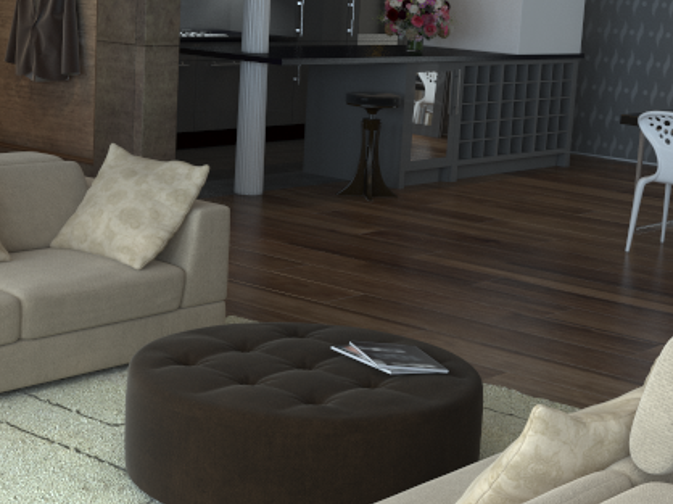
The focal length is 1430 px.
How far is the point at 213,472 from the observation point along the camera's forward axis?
12.4ft

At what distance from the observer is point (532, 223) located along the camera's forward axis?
29.6ft

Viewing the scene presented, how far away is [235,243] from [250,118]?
5.85ft

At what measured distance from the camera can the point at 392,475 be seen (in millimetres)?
3803

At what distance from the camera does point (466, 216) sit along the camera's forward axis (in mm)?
9124

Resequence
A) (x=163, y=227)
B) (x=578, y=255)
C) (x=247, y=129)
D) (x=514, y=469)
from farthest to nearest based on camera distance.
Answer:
(x=247, y=129), (x=578, y=255), (x=163, y=227), (x=514, y=469)

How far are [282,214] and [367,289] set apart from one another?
6.60ft

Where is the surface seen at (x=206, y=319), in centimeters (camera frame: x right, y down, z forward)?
(-50, 26, 550)

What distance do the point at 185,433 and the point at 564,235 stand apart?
5.16 metres

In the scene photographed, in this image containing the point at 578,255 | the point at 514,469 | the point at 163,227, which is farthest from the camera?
the point at 578,255

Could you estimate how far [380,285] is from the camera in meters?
6.97

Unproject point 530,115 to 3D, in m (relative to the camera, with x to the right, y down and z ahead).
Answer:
(1.54, -1.09, 11.38)

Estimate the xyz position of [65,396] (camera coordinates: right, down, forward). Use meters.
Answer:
(-0.93, 0.50, 4.88)

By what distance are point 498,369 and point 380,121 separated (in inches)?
187

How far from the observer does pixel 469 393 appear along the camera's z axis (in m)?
4.03

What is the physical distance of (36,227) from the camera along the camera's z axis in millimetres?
5450

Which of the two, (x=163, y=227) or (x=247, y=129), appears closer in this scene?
(x=163, y=227)

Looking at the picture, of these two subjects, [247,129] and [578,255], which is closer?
[578,255]

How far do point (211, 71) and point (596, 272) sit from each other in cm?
494

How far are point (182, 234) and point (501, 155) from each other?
6017 millimetres

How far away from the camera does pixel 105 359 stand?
16.8 feet

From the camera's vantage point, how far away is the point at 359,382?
410cm
